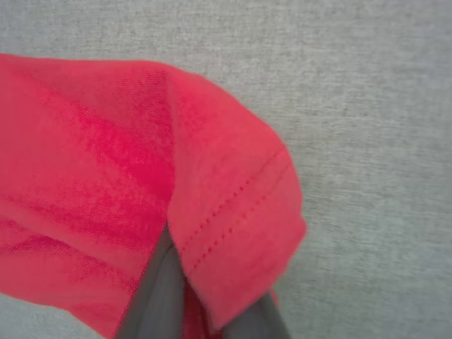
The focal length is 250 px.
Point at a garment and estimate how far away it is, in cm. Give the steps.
Pixel: (48, 154)
Opposite edges: (78, 317), (92, 60)
Span in pixels = √((92 − 78)² + (317 − 60)²) = 257 px
Physical span ≈ 14.5 cm
Depth = focal length × physical span / span in pixels = 250 × 14.5 / 257 = 14.1 cm
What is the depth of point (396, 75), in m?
0.10
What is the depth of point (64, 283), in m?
0.14
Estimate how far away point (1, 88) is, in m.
0.14
